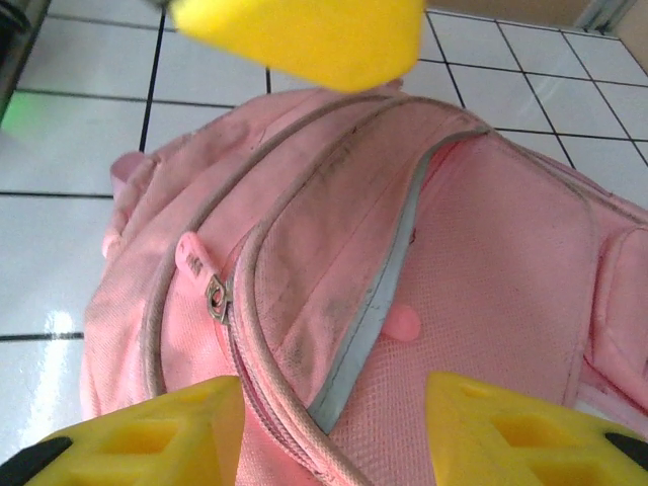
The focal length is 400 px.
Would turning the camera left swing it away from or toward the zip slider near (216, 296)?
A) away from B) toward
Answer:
B
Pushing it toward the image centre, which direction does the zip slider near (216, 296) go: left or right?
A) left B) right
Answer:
B
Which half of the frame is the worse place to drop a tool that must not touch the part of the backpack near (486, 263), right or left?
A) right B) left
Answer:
A
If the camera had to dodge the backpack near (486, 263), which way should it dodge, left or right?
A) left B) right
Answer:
A
